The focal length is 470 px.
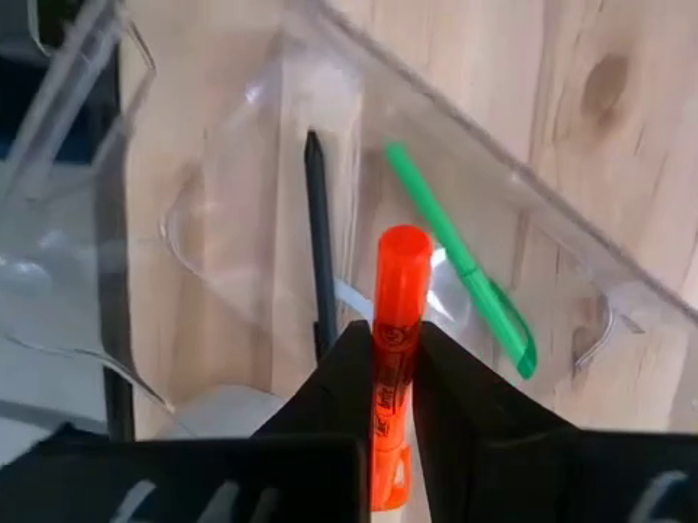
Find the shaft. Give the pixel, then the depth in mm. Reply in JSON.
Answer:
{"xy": [390, 368], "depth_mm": 95}

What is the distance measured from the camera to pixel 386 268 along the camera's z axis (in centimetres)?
8.7

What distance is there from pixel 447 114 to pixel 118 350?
24.9 cm

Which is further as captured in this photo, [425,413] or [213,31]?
[213,31]

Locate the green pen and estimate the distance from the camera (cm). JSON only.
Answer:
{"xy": [484, 298], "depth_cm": 24.5}

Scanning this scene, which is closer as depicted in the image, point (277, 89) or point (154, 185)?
point (277, 89)

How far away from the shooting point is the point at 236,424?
303 millimetres

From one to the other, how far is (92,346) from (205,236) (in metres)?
0.12

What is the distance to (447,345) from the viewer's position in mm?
92

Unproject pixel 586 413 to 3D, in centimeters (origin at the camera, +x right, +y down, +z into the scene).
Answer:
(13.0, 8.3, 25.6)

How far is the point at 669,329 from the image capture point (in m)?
0.24

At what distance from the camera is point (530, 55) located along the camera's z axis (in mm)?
220

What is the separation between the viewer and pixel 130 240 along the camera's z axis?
0.28m

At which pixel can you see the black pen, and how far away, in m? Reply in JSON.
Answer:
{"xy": [316, 231], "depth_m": 0.256}

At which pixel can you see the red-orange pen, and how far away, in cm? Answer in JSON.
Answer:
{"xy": [397, 297], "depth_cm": 8.7}

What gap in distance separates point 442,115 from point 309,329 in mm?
138

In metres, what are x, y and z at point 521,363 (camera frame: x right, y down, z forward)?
(0.092, 0.055, 0.253)

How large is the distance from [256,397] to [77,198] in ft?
0.54

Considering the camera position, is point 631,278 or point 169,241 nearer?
point 631,278

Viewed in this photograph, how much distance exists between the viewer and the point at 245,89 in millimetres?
250

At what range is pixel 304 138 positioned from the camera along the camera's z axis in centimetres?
25.0
